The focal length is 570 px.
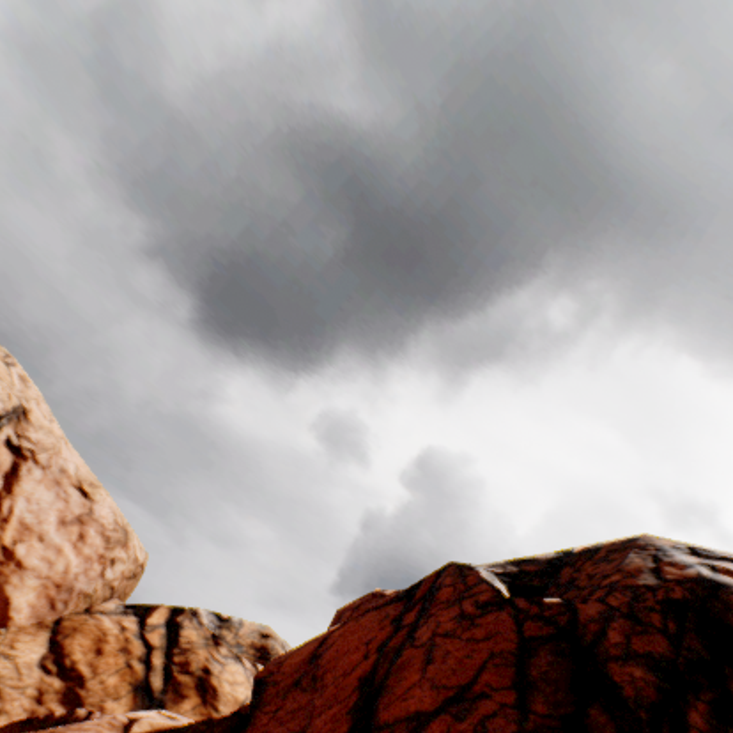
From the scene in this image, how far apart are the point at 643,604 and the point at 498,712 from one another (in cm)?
340

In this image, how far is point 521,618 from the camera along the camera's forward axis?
33.4 feet

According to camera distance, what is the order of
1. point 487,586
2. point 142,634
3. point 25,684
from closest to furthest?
point 487,586, point 25,684, point 142,634

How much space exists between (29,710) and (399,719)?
2901 cm

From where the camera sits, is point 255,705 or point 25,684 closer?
point 255,705

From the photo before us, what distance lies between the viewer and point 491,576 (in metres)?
12.5

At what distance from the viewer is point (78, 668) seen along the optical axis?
3082cm

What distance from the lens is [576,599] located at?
10111 mm

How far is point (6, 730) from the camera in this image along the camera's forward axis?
15.7 meters

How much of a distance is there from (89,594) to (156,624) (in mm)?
5169

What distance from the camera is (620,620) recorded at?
9398mm

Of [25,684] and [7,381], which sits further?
[7,381]

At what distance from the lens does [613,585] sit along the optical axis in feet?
34.2

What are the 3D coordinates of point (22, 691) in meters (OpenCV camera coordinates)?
(-18.95, 17.92, 28.03)

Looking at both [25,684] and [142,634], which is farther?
[142,634]

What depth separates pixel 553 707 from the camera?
8271mm

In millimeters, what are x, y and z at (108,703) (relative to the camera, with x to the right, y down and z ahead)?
(-14615, 19196, 29261)

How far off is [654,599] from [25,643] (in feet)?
116

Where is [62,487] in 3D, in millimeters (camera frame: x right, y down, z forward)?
(-21316, 8592, 37360)

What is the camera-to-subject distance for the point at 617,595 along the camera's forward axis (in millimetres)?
10008

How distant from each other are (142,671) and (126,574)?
9.65 metres

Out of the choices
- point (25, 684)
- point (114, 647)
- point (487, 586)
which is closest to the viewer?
point (487, 586)

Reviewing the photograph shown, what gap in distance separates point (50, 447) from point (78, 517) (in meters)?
5.39
